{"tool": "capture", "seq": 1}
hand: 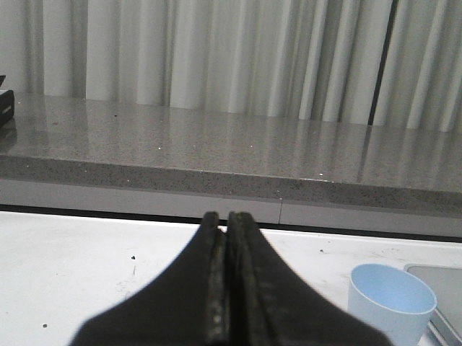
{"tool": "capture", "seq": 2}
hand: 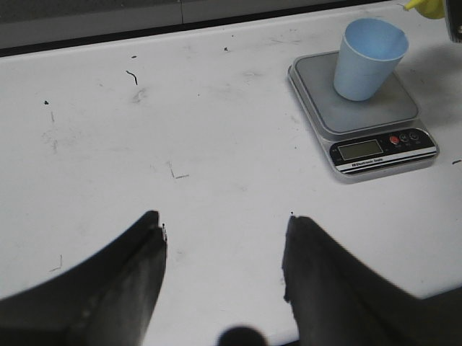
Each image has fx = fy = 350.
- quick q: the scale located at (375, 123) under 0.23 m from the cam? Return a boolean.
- false
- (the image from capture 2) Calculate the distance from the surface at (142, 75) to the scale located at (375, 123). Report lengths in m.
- 0.341 m
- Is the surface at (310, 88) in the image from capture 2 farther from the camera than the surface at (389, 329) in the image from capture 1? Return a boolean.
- true
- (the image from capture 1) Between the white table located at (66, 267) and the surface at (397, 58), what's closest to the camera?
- the white table located at (66, 267)
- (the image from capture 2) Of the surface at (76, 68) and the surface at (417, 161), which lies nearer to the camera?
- the surface at (417, 161)
